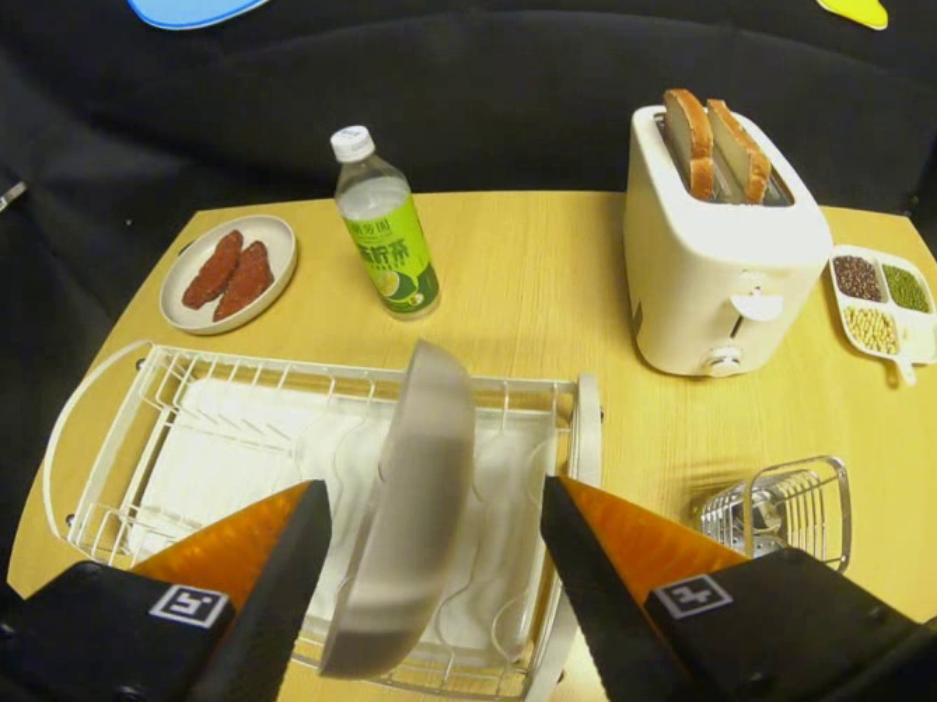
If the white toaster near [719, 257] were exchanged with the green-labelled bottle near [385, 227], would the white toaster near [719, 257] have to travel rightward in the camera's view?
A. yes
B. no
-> B
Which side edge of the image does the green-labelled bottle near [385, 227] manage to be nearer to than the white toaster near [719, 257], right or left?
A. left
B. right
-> A
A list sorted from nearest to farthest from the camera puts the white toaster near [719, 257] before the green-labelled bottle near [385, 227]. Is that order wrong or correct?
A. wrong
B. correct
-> B
